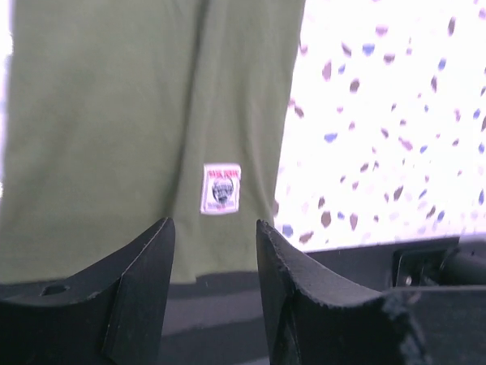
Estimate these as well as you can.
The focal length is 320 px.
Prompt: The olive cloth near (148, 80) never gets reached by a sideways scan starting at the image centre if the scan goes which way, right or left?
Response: right

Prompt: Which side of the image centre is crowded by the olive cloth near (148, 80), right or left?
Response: left

